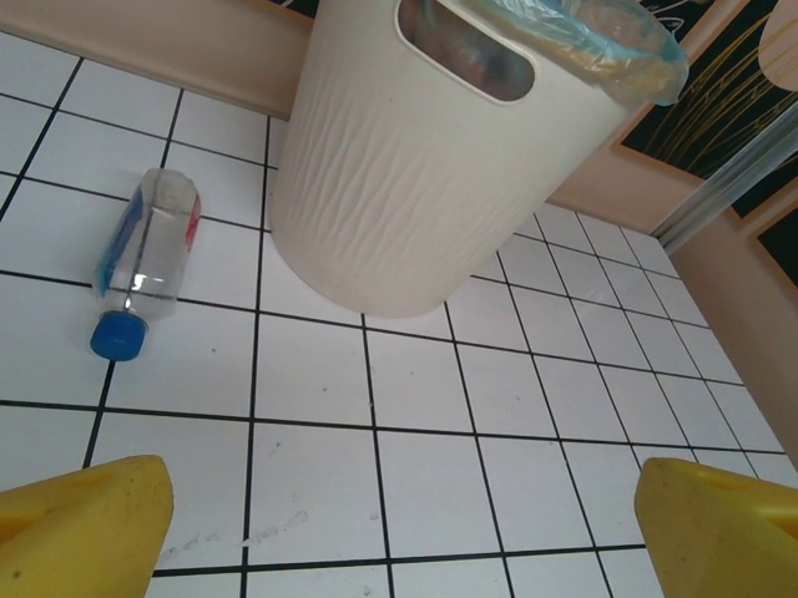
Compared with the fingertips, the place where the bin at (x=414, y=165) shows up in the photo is higher.
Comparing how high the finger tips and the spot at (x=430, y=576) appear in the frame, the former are higher.
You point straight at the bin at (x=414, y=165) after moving 9 millimeters right and 7 millimeters up.
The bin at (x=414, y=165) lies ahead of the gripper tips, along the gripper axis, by 273 millimeters.
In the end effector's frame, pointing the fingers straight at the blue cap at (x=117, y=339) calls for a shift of 185 millimeters left and 93 millimeters down.
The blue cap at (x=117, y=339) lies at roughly 321 millimeters from the camera.
